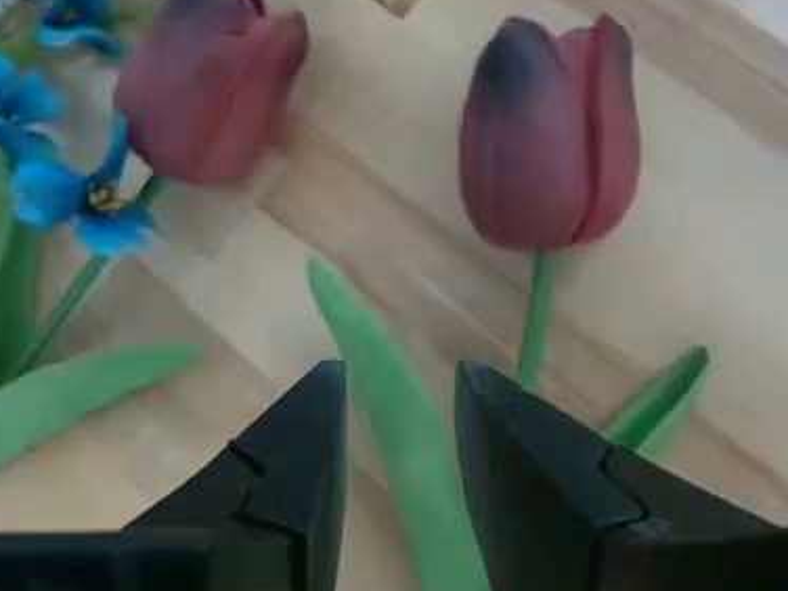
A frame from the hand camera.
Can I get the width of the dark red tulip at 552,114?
Approx. 33 millimetres.
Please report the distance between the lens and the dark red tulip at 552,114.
Approx. 125 millimetres.
